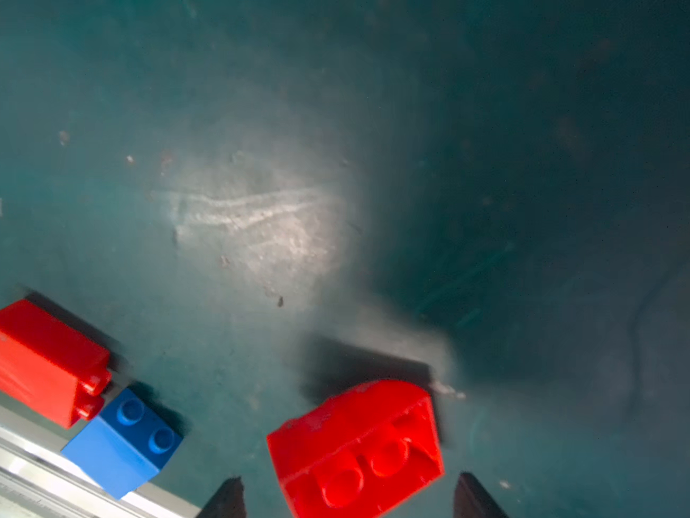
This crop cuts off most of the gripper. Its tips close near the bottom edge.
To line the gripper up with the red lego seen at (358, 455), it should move 7 millimeters right and 3 millimeters up.
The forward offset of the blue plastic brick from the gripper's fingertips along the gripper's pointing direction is 37 millimeters.
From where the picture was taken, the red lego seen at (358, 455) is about 104 millimeters away.
